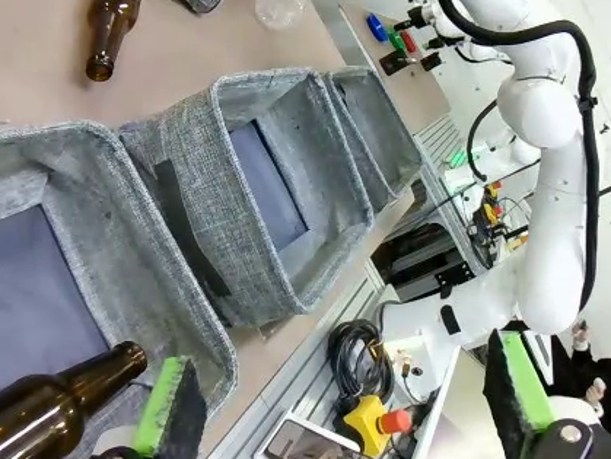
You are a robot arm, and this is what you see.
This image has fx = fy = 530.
* **d_depth(the point at (123, 280), the brown bottle at (13, 434)) (centimeters):** 15.8
* **the point at (346, 263) z distance from camera (centimeters):** 56.6
* **depth to the point at (107, 379) (centimeters):** 32.9
* **the point at (80, 146) z-depth (centimeters):** 36.3
